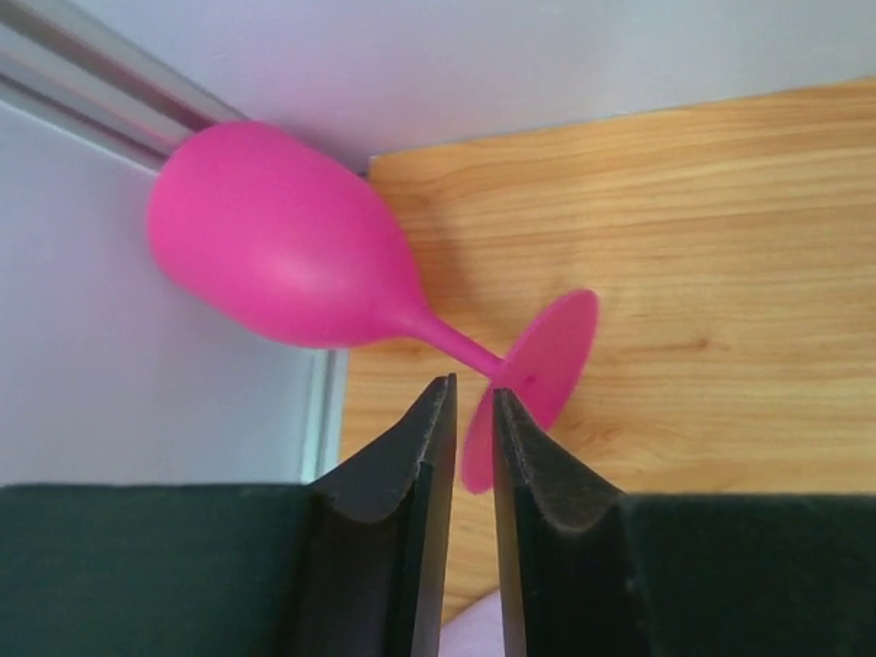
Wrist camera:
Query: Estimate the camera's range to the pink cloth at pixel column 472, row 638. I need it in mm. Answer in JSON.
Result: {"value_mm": 201}
